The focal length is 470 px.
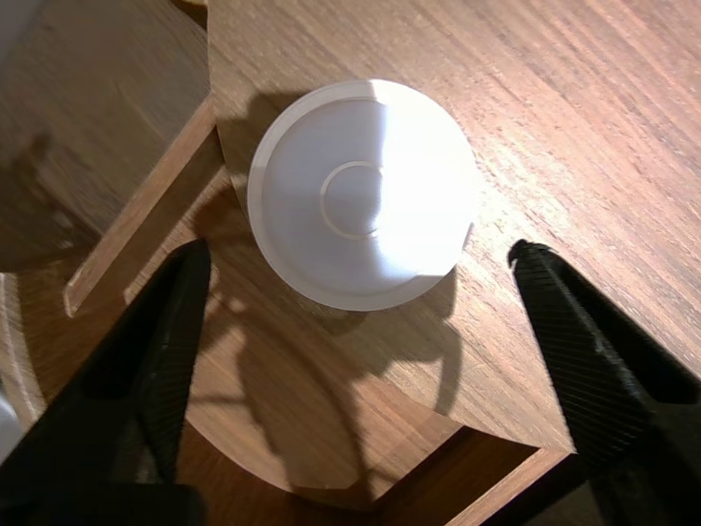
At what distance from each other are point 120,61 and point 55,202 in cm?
30.2

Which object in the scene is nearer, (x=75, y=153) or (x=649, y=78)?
(x=649, y=78)

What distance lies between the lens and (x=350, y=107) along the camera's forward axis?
148 mm

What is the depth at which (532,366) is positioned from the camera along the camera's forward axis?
0.215 metres

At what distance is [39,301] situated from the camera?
25.2cm

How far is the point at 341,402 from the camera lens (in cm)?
34.1

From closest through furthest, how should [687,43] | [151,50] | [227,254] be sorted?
[687,43] → [227,254] → [151,50]

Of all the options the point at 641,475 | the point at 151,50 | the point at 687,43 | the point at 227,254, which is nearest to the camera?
the point at 641,475

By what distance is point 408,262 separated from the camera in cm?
15.9

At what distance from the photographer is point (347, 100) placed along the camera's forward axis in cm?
14.7

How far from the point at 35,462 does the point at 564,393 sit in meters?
0.092

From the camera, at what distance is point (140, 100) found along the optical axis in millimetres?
831

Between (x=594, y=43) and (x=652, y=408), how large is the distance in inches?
6.67

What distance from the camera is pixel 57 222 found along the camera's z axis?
88.5cm

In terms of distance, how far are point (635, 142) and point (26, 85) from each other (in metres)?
1.007

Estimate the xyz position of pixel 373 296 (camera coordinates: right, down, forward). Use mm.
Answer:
(7, 12, 162)

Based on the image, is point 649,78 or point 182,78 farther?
point 182,78

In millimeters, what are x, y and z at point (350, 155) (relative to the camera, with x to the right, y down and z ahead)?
(0, -35, 154)

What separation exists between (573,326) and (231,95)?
0.171m

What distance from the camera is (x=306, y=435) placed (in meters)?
0.348

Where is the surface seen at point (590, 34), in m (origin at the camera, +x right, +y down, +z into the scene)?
(0.094, -0.090, 0.193)

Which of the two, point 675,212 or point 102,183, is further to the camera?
point 102,183

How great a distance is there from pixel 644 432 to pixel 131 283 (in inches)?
12.69
